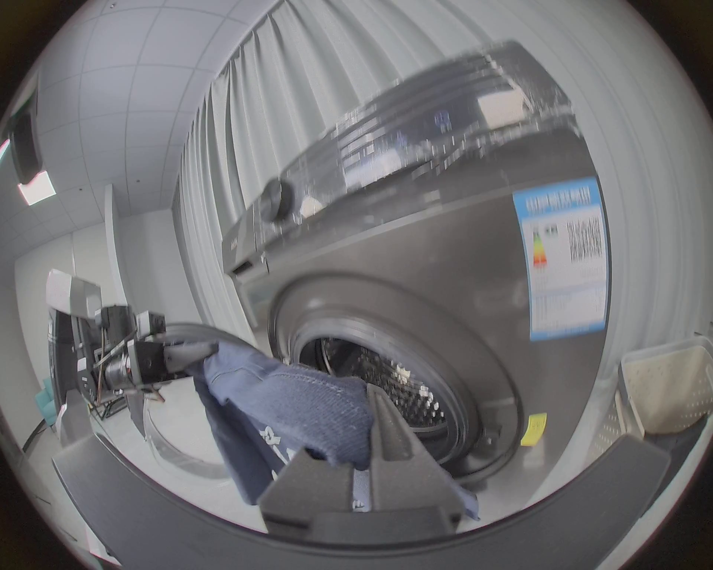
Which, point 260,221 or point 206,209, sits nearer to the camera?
point 260,221

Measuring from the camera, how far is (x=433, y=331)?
6.68 inches

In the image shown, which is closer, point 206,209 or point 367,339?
point 367,339

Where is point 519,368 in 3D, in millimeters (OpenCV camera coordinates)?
(137, 71, 124)

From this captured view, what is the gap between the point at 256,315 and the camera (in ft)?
1.240

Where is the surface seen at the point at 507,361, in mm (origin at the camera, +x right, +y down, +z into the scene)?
(127, 65, 130)

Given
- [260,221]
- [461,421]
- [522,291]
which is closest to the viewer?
[522,291]

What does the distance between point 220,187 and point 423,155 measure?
156.5 centimetres

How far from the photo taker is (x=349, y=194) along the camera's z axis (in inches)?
6.25

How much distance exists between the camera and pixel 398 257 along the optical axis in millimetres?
161

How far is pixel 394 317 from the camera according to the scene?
0.631 ft

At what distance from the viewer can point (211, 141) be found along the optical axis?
3.472ft

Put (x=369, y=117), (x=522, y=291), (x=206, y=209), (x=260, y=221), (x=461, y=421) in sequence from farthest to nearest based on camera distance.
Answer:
(x=206, y=209)
(x=260, y=221)
(x=461, y=421)
(x=369, y=117)
(x=522, y=291)

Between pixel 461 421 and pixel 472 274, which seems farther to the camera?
pixel 461 421

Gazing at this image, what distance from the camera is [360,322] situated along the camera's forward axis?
222mm

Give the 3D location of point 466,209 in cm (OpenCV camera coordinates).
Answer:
(7.7, -5.2, 11.9)

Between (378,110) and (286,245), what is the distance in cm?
18.2

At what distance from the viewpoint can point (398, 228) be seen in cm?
15.2

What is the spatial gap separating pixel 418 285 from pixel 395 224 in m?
0.054

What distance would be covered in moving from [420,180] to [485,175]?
0.046m

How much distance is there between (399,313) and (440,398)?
10.8 cm

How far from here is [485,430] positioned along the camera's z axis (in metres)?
0.162

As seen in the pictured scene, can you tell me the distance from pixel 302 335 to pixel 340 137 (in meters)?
0.269
